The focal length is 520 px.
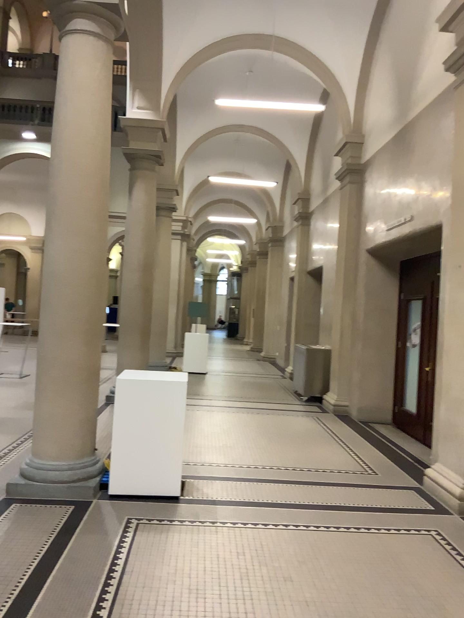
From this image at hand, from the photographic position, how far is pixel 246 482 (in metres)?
4.77

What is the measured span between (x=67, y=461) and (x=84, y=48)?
3517 mm

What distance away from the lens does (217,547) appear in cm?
348

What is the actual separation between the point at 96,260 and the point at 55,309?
56 cm

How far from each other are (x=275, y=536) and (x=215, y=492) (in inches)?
35.1

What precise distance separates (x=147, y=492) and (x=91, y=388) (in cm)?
101

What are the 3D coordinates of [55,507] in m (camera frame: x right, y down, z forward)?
(-1.37, 1.60, 4.03)

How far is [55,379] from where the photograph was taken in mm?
4305

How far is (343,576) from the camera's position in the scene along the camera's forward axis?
321cm

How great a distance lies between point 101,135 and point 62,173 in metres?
0.47

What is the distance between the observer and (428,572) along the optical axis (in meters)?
3.32

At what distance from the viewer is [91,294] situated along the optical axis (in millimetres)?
4520

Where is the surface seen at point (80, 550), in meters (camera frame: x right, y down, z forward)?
(-0.98, 1.60, 3.33)

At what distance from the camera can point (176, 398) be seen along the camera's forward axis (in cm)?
438

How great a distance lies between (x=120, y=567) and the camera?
10.4 ft

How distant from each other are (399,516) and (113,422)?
2486mm

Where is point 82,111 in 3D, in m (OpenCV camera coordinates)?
(-1.27, -1.63, 4.41)

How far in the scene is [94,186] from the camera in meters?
4.45
